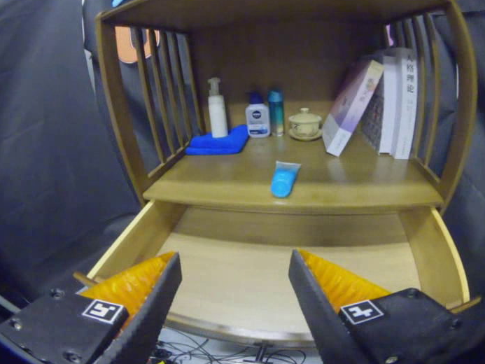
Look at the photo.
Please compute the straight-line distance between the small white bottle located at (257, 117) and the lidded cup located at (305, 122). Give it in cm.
12.6 cm
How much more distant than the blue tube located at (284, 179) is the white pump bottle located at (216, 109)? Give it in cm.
22.8 cm
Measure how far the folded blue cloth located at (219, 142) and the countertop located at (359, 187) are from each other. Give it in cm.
33.0 cm
